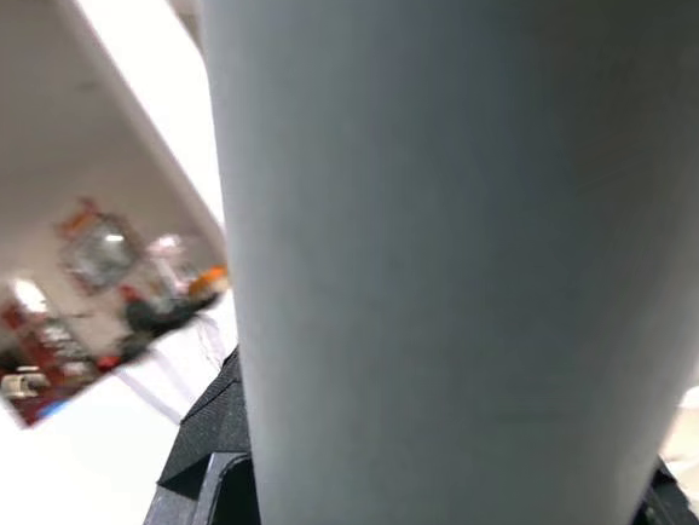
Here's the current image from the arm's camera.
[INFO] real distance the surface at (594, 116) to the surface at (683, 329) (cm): 2.8
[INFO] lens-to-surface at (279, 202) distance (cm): 5.5
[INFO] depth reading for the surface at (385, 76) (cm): 4.8
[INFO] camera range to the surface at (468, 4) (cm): 4.4
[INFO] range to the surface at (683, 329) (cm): 5.6
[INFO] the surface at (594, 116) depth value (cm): 4.5
